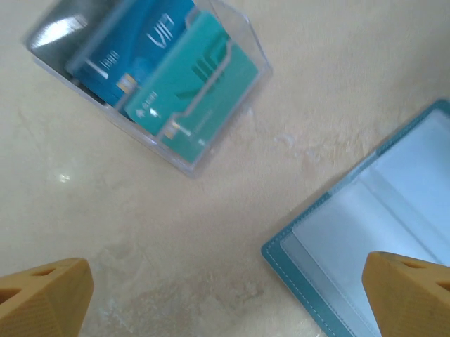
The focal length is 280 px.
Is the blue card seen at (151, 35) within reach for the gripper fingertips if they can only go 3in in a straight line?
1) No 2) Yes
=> 1
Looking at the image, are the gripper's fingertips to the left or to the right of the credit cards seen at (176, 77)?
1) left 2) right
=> 2
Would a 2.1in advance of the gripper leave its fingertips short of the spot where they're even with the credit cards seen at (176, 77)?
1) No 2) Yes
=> 2
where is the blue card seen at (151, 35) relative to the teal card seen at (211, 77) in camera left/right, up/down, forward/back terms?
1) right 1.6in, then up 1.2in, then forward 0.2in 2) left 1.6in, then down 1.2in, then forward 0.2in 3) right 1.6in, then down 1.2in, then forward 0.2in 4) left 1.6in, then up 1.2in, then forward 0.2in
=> 4
